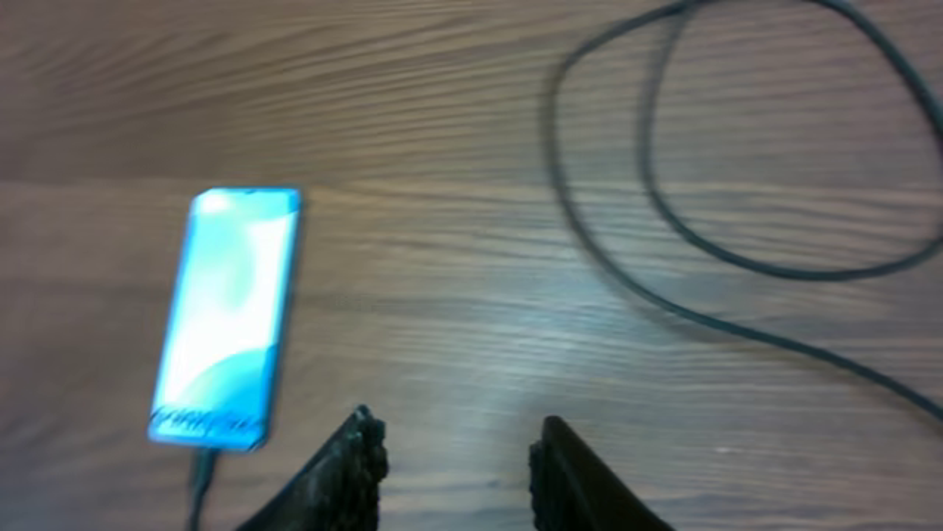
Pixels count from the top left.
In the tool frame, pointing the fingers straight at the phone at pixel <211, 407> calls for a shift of 15 centimeters to the left and 12 centimeters down.
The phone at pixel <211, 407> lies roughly 24 centimeters from the fingertips.
